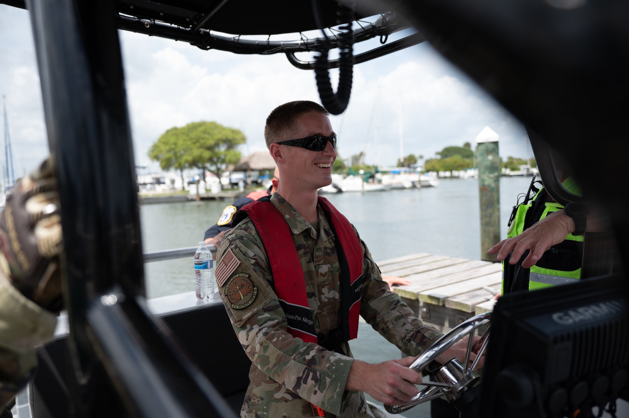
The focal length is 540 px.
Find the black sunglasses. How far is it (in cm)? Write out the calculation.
Pixel: (312, 142)
Endpoints: (278, 143), (336, 141)
Size in the image = sqrt((336 - 278)**2 + (143 - 141)**2) = 58 px
Actual size ~ 16.2 cm
Distance from the camera = focal length * actual size / size in the image = 540 * 16.2 / 58 = 150.8 cm
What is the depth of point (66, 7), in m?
0.650
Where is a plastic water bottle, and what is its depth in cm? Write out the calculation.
Pixel: (203, 272)
Endpoints: (202, 241), (205, 299)
Size in the image = sqrt((205 - 202)**2 + (299 - 241)**2) = 58 px
Actual size ~ 21.5 cm
Distance from the camera = focal length * actual size / size in the image = 540 * 21.5 / 58 = 200.2 cm
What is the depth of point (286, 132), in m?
1.511
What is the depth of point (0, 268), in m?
0.702
